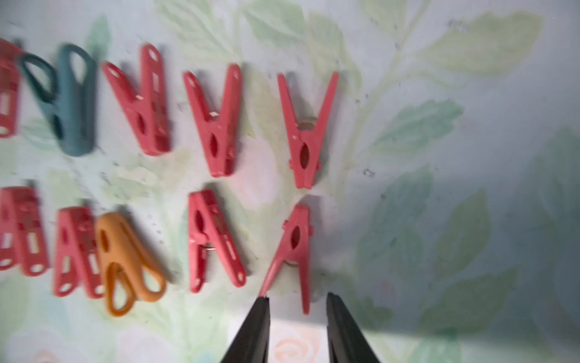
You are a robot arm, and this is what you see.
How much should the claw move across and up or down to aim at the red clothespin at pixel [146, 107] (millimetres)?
Left by 84 mm, then up by 74 mm.
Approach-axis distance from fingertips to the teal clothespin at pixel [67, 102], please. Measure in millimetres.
~64 mm.
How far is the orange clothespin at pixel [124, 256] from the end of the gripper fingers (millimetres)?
~104 mm.
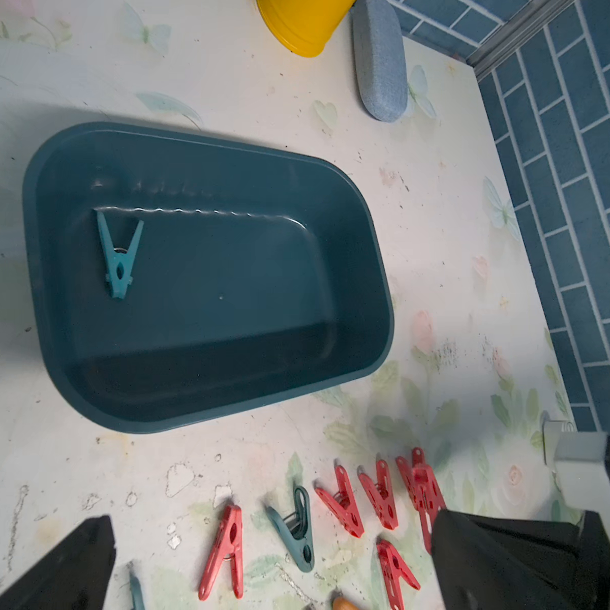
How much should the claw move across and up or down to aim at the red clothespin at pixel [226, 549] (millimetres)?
Left by 32 mm, then down by 149 mm.
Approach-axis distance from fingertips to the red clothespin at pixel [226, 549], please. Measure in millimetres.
~82 mm.
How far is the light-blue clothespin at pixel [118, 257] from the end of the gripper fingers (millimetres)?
~198 mm.
